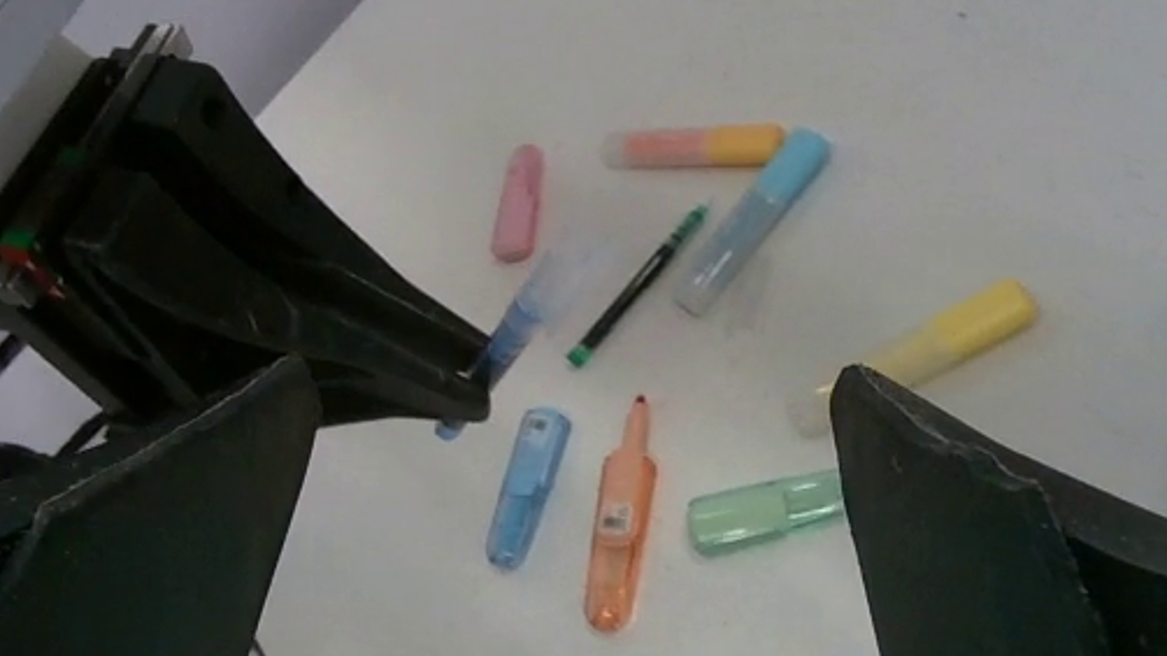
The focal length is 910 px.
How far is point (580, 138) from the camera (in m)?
0.600
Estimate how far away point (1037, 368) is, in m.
0.400
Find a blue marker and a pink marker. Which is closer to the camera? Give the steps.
Blue marker: at (542, 440), depth ≈ 48.6 cm
Pink marker: at (514, 226), depth ≈ 57.4 cm
Compare the depths: 48.6 < 57.4
Answer: blue marker
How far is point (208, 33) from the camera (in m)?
0.790
